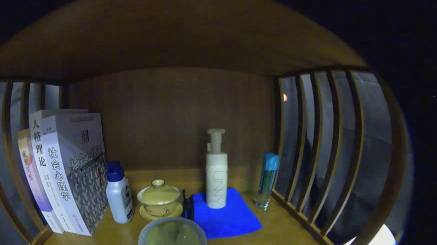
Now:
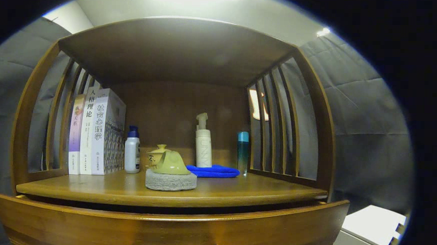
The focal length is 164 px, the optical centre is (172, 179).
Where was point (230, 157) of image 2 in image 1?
[250, 175]
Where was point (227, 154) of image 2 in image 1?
[246, 172]
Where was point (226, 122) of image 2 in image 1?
[247, 128]
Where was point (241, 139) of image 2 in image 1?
[269, 167]
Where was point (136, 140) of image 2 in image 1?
[120, 184]
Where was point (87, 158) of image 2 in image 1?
[65, 218]
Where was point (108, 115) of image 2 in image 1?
[69, 159]
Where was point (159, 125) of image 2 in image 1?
[152, 139]
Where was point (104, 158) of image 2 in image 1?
[85, 219]
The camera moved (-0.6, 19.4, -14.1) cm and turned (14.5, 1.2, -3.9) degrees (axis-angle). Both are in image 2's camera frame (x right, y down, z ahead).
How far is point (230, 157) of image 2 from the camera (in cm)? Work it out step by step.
Match in image 1: (250, 175)
Lens distortion: too large to triangulate
Depth ≈ 54.4 cm
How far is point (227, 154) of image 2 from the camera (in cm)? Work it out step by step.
Match in image 1: (246, 172)
Lens distortion: too large to triangulate
Depth ≈ 54.2 cm
